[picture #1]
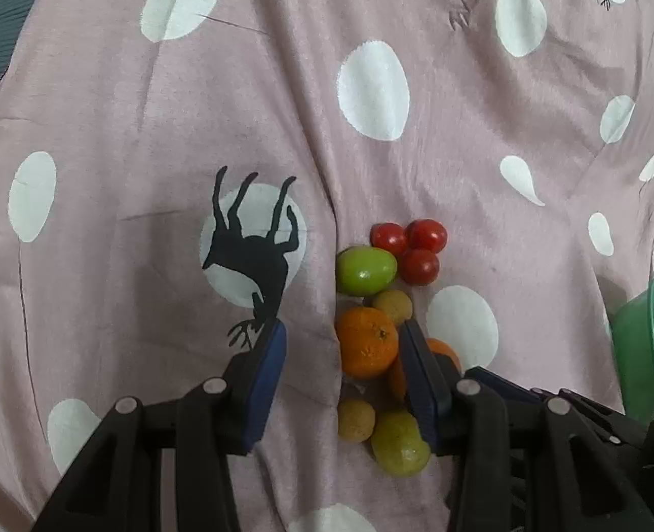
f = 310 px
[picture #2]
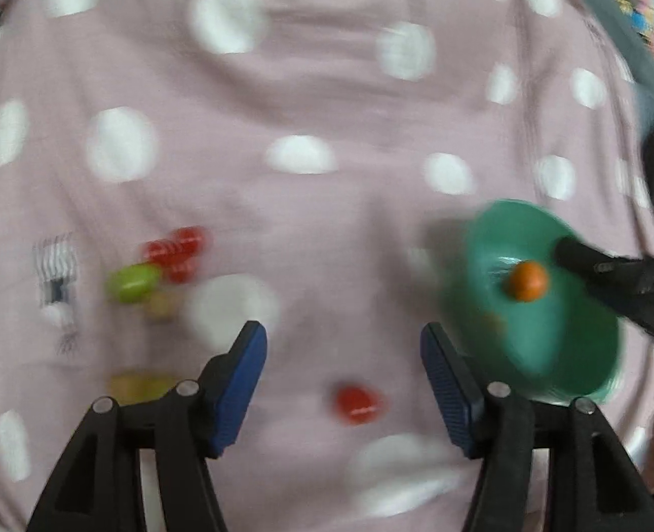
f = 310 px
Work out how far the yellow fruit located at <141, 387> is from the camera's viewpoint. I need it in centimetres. Roughly 18.4 cm.
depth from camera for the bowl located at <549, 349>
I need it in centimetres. That's 26.6 cm.
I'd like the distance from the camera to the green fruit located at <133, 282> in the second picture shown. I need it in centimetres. That's 22.8 cm.
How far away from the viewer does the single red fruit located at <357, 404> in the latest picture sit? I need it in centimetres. Its depth is about 20.6 cm.
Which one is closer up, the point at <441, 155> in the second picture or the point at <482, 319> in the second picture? Should be the point at <482, 319> in the second picture.
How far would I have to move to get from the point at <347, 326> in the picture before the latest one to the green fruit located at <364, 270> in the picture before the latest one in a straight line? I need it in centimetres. The distance is about 4.1 cm.
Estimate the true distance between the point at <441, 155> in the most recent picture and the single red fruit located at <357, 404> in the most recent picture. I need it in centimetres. That's roughly 34.3 cm.
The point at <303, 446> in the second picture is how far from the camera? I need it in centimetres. I'd estimate 19.8 cm.
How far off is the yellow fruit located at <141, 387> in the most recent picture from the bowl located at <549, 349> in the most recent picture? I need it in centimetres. Around 38.3 cm.
